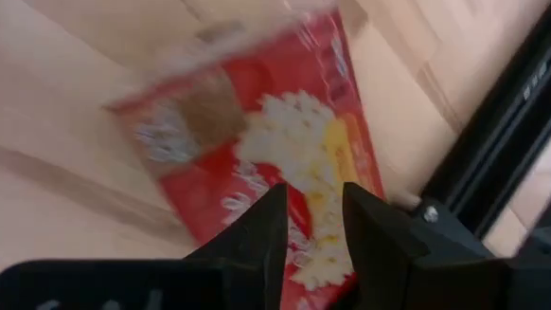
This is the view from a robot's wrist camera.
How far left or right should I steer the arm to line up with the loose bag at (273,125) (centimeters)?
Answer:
left: 1.7
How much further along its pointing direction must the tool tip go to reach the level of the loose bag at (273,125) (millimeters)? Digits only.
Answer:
28
